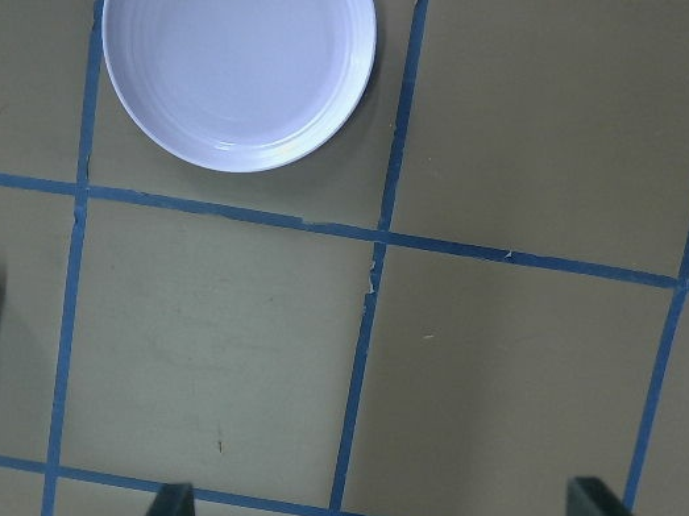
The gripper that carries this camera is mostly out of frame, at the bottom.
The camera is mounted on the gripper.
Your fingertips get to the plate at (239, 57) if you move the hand eight centimetres left, nineteen centimetres up and thirty-three centimetres forward.
